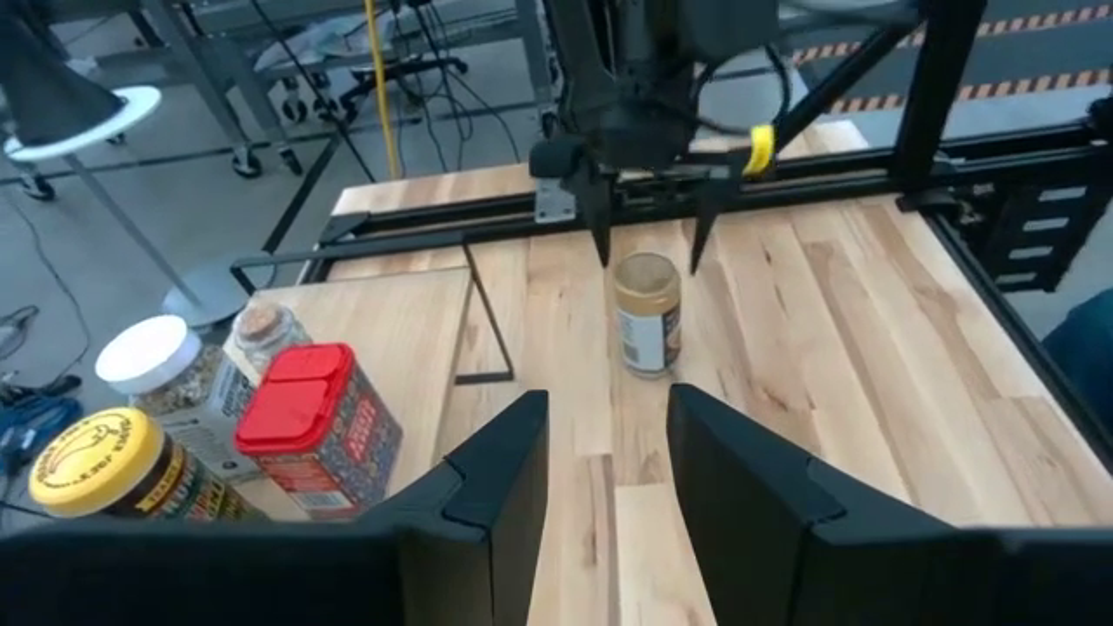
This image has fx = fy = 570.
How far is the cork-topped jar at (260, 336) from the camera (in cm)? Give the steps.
Real size ≈ 3.7 cm
Endpoints: (242, 349), (292, 315)
Size in pixels = √((292 - 242)² + (349 - 315)²) = 60 px
Depth = focal length × real size / size in pixels = 570 × 3.7 / 60 = 35.1 cm
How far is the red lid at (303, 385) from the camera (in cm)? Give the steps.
Real size ≈ 6.3 cm
Endpoints: (269, 454), (324, 344)
Size in pixels = √((324 - 269)² + (454 - 344)²) = 123 px
Depth = focal length × real size / size in pixels = 570 × 6.3 / 123 = 29.2 cm
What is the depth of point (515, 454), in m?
0.08
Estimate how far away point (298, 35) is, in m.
2.26
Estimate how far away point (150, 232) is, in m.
2.33
